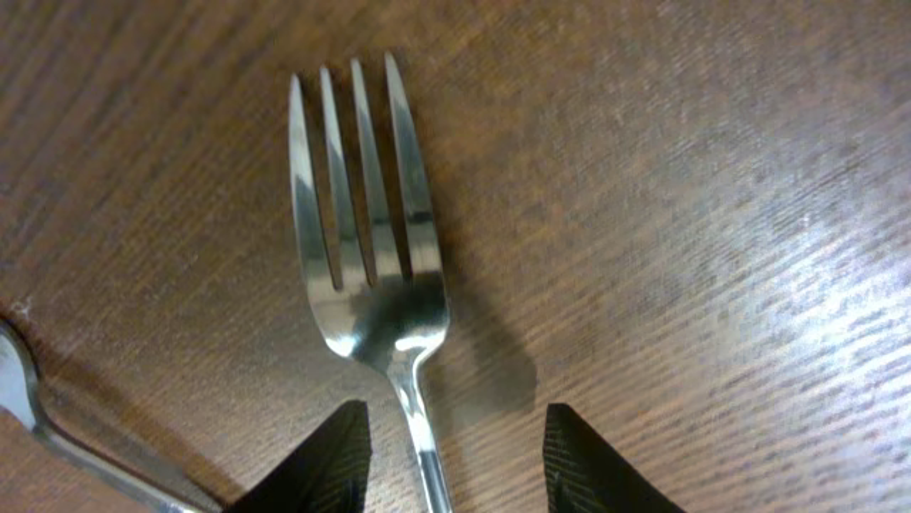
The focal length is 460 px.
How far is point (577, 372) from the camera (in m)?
0.100
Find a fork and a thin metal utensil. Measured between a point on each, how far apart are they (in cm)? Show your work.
Fork: pixel (385, 318), depth ≈ 9.2 cm
Thin metal utensil: pixel (147, 490), depth ≈ 13.3 cm
Offset across the image ≈ 9.4 cm
Depth offset = 13.3 − 9.2 = 4.1 cm
Total distance = √(offset across the image² + depth offset²) = √(9.4² + 4.1²) = 10.3 cm
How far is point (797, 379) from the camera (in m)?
0.095
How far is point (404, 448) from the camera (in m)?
0.115
